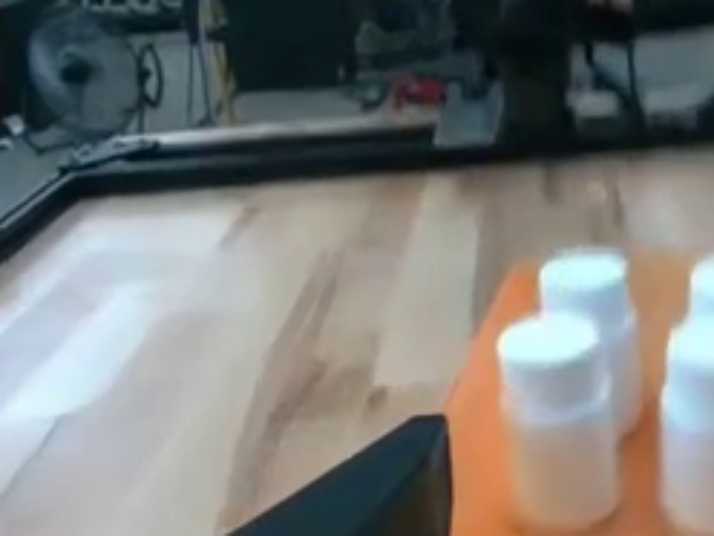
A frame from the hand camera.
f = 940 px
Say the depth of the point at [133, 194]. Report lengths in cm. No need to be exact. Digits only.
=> 77
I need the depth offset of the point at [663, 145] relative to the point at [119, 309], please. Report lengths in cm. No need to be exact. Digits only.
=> 12
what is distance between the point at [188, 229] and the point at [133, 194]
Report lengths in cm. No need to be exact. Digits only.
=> 10
